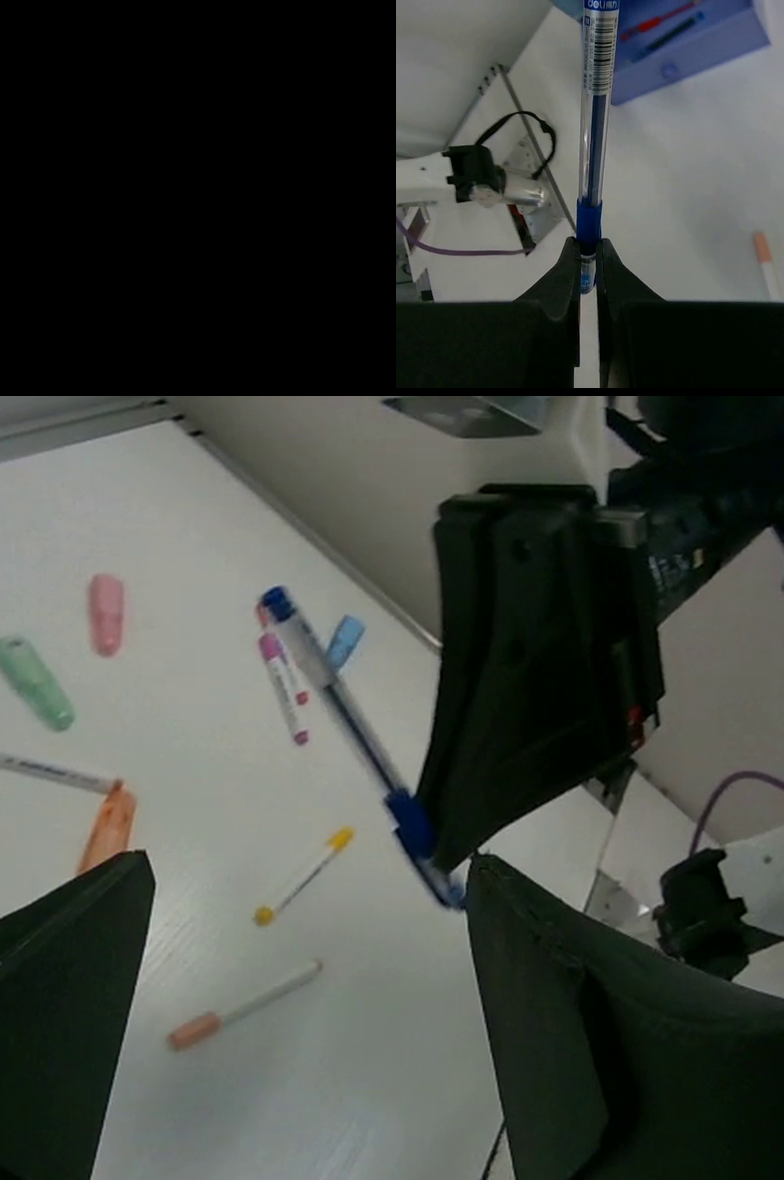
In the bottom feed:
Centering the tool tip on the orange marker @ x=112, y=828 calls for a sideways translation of 147 mm to the left.
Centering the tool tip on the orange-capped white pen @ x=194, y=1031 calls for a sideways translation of 81 mm to the left.
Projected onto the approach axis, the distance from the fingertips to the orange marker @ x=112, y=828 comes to 218 mm.
